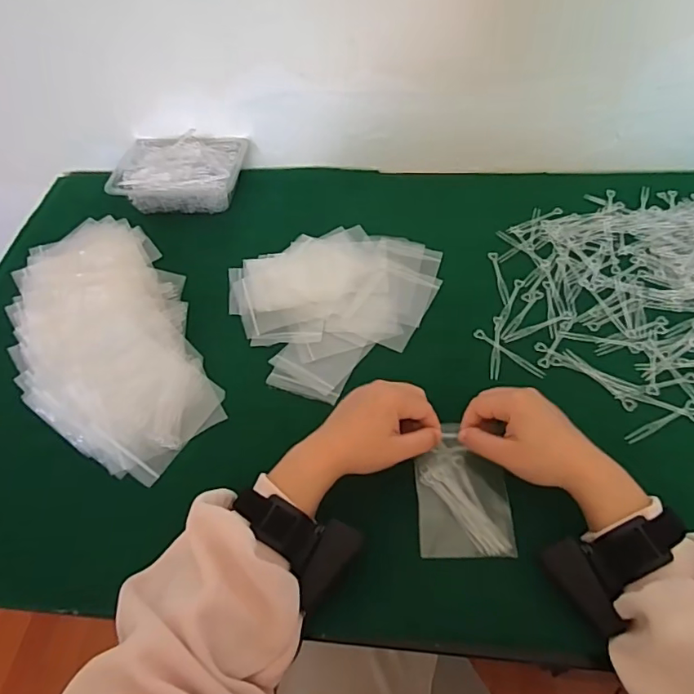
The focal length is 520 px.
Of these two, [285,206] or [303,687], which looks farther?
[285,206]

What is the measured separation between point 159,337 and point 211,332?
67mm

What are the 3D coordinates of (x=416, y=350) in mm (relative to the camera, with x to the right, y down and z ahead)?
(76, 4, 567)

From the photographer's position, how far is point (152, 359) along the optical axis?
1.731 feet

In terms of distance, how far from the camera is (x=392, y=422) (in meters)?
0.447

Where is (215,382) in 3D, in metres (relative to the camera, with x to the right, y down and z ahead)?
(-0.140, 0.038, 0.554)

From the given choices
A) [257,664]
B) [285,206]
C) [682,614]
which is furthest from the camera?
[285,206]

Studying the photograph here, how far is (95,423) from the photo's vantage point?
496 millimetres

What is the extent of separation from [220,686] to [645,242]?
0.638 metres

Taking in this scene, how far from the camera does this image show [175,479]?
50.0cm

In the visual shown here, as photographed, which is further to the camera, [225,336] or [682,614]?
[225,336]

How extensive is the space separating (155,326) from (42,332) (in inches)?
4.49

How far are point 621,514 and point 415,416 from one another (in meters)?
0.173

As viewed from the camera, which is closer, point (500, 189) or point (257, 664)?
point (257, 664)

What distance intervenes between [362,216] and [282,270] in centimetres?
14.2

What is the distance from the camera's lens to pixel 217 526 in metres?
0.381

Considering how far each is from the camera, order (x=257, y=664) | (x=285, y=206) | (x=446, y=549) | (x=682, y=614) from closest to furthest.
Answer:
(x=682, y=614)
(x=257, y=664)
(x=446, y=549)
(x=285, y=206)

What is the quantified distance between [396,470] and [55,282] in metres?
0.422

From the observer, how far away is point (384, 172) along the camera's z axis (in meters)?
0.770

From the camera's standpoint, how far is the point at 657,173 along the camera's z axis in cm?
71.6

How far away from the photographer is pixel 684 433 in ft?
1.625

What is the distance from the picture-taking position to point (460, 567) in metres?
0.486

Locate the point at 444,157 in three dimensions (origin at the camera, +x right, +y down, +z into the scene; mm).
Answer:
(141, -273, 754)
